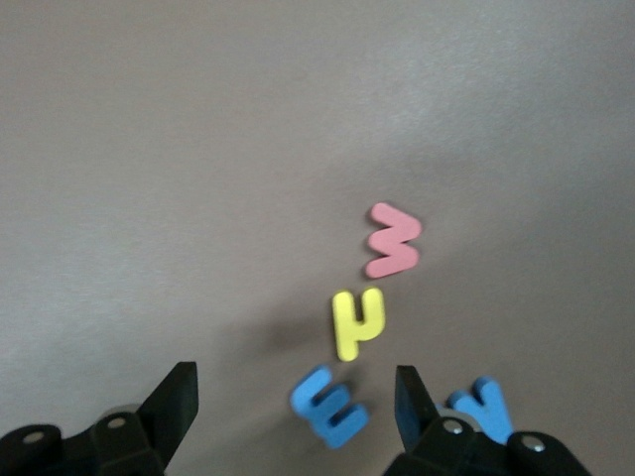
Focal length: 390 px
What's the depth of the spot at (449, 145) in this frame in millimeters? 192
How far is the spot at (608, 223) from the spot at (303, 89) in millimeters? 170
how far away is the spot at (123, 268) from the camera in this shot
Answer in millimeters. 187
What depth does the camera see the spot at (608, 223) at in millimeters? 196
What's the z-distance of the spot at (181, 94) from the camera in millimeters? 185
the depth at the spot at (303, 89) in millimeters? 188
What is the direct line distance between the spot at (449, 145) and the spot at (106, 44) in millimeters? 174
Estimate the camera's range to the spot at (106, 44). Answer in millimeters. 183
